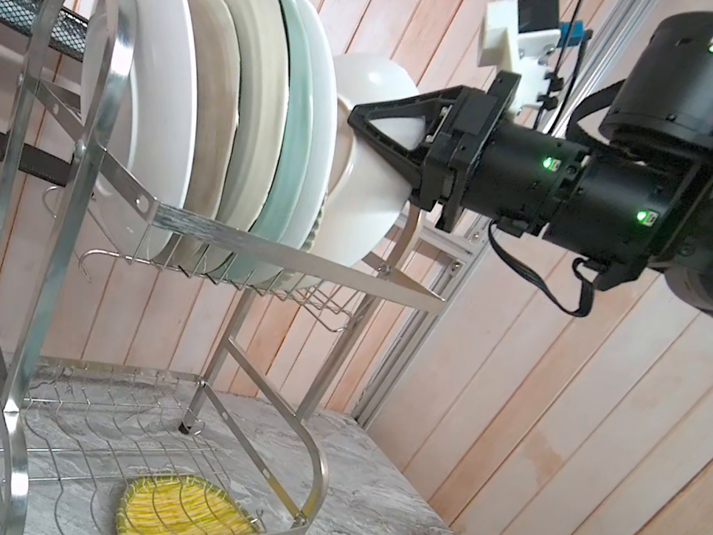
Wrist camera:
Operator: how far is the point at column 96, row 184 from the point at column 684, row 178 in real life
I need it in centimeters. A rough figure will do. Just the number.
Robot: 34
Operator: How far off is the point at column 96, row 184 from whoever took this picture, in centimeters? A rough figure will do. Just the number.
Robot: 27
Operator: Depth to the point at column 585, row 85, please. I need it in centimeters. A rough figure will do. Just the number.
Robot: 101
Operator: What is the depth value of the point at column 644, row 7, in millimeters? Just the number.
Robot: 1002
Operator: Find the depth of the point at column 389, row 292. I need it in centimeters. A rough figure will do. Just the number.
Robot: 39
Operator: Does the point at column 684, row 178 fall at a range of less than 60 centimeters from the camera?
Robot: Yes
